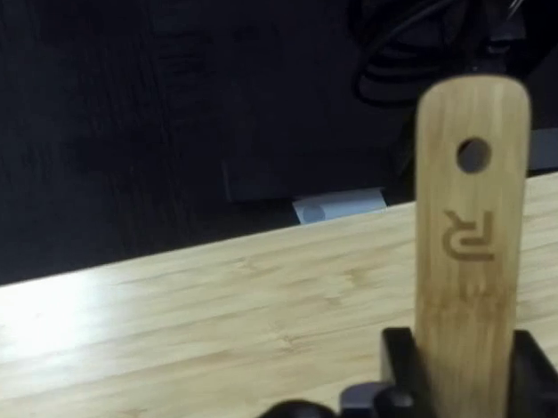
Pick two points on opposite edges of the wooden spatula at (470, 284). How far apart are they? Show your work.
Real span ~ 2.2 cm
Endpoints: (416, 280), (515, 288)
Apparent span = sqrt((515 - 416)**2 + (288 - 280)**2) = 99 px
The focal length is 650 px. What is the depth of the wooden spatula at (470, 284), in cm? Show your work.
Depth = focal length * real span / apparent span = 650 * 2.2 / 99 = 14.4 cm
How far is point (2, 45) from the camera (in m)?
1.044
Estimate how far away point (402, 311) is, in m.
0.259
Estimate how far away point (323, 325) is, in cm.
25.5
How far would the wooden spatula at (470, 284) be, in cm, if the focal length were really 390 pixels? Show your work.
Depth = focal length * real span / apparent span = 390 * 2.2 / 99 = 8.7 cm
